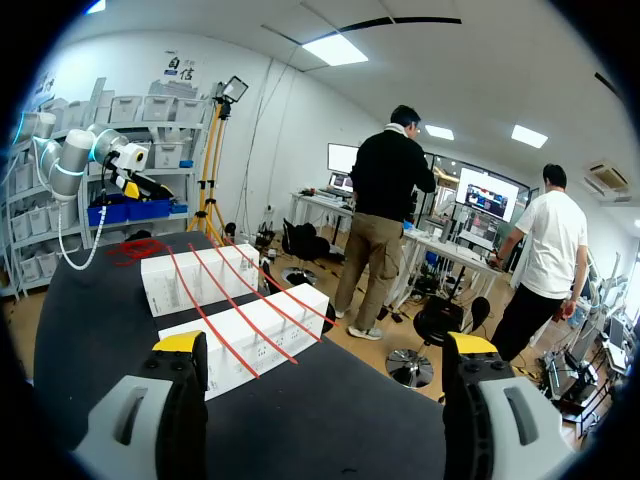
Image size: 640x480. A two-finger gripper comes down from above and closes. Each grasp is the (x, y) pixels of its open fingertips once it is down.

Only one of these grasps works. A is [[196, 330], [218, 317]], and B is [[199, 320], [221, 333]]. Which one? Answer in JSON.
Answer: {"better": "A", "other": "slips"}

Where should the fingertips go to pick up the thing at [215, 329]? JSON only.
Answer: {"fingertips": [[196, 337], [225, 318]]}

